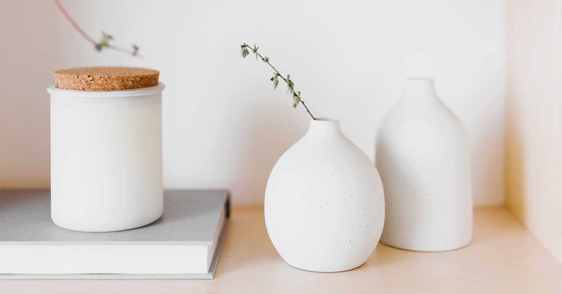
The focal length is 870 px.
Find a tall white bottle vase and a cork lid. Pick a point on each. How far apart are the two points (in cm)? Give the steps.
Tall white bottle vase: at (425, 172), depth ≈ 74.0 cm
Cork lid: at (105, 78), depth ≈ 70.7 cm
Offset in the image plane ≈ 27.7 cm
Depth offset = 74.0 - 70.7 = 3.3 cm
Distance = √(offset in the image plane² + depth offset²) = √(27.7² + 3.3²) = 27.9 cm
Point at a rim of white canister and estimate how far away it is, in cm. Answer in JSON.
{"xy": [105, 94], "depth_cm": 70.4}
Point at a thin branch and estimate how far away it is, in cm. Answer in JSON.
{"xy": [282, 78], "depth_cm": 70.3}
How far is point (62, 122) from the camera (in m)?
0.715
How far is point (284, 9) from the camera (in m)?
0.862
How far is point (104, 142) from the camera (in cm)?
71.1
